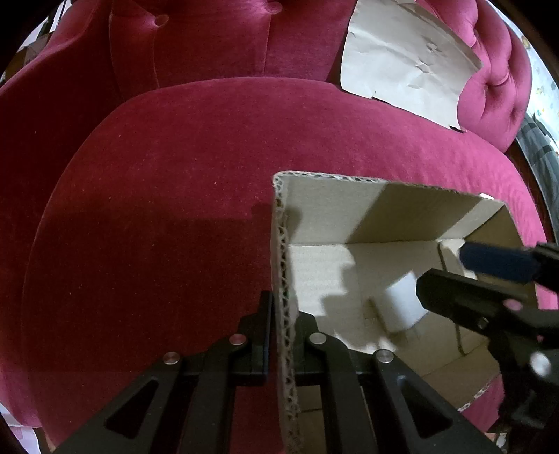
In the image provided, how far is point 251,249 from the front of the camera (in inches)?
5.52

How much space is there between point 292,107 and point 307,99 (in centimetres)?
3.7

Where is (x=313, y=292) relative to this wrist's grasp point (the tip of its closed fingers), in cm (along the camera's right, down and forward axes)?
(2.4, -0.2, 0.1)

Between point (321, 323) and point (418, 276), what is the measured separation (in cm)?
8.9

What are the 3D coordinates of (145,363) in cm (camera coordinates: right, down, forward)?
(-8.3, 7.8, 10.1)

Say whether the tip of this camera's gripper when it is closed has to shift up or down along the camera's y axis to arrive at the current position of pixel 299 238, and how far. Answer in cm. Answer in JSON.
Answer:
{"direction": "up", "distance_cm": 3.7}

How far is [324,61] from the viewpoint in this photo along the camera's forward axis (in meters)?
0.255

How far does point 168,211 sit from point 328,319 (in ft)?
0.450

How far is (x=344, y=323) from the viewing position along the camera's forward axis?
12.4cm

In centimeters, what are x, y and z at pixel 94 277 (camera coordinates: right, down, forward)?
(-14.0, 2.8, 11.9)

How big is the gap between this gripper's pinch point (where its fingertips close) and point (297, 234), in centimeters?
4.1

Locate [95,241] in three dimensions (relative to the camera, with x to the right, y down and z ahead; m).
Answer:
(-0.150, 0.000, 0.131)

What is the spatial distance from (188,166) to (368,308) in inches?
7.12

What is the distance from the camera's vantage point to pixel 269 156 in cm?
17.8

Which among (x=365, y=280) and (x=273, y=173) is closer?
(x=365, y=280)

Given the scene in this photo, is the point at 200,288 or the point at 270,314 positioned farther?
the point at 200,288

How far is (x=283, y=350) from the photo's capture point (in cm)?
6.2

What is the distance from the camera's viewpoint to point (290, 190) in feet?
0.311

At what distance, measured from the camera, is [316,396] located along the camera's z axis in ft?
0.333

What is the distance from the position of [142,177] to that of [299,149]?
14.8 centimetres

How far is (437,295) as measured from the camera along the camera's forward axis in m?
0.074

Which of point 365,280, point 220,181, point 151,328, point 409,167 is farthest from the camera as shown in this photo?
point 409,167

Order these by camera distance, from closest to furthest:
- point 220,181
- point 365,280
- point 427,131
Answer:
point 365,280 → point 220,181 → point 427,131

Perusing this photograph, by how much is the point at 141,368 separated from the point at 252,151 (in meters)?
0.193

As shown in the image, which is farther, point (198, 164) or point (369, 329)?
point (198, 164)

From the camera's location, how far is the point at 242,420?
0.307 feet

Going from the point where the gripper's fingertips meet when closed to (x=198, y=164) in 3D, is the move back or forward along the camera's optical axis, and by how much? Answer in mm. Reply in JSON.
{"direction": "forward", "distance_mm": 39}
